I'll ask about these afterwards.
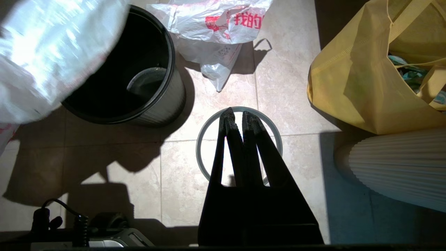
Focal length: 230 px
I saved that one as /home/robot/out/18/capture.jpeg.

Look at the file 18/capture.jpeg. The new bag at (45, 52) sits 26.4 cm from the camera.
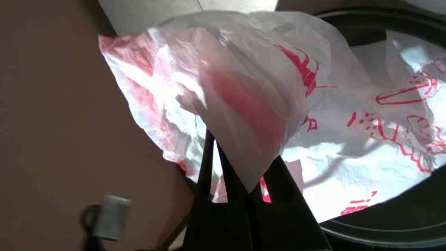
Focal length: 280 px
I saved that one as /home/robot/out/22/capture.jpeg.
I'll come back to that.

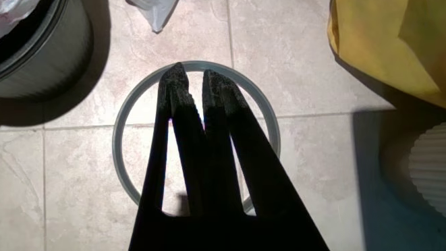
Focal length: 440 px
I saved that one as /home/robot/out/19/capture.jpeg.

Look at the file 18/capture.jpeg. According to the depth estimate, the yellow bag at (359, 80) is 49.7 cm from the camera.
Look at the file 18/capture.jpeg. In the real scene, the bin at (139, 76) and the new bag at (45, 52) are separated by 41.7 cm, point to point.
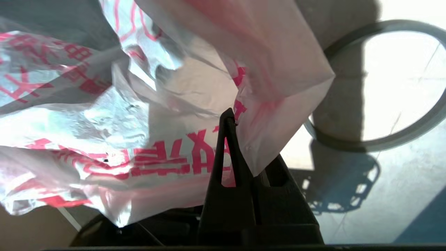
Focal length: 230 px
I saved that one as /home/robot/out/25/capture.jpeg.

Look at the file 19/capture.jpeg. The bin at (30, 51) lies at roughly 37.1 cm from the camera.
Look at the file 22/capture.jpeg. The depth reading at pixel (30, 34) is 62.7 cm.
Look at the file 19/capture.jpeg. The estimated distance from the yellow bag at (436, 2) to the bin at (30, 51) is 43.9 cm.
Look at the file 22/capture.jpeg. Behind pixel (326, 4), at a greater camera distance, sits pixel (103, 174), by 26.7 cm.
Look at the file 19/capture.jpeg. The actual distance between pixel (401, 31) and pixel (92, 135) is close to 44.9 cm.
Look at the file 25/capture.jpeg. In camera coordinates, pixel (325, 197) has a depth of 56.9 cm.
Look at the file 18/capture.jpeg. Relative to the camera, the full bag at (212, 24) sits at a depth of 41.6 cm.
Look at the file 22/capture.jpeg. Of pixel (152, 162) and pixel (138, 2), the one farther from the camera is pixel (152, 162).
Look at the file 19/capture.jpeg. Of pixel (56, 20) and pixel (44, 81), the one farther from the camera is pixel (44, 81).
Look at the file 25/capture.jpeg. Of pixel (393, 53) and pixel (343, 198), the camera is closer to pixel (393, 53).
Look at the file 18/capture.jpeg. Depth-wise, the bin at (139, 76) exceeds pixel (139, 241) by 19.7 cm.
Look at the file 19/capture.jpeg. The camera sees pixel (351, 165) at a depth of 67.5 cm.
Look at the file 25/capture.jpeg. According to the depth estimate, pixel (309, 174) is 54.9 cm from the camera.
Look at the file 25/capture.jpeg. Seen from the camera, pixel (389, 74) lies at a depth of 37.1 cm.
